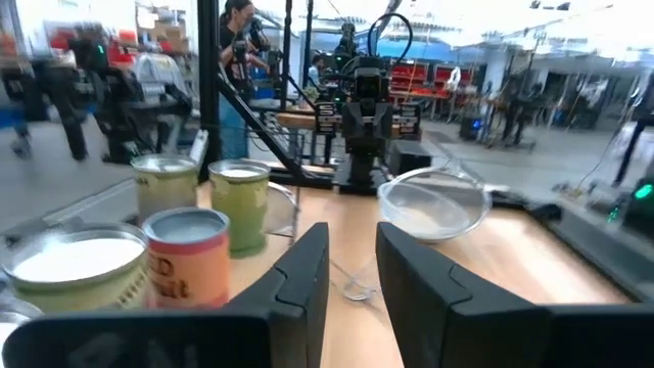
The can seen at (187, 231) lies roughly twenty centimetres from the fingertips.
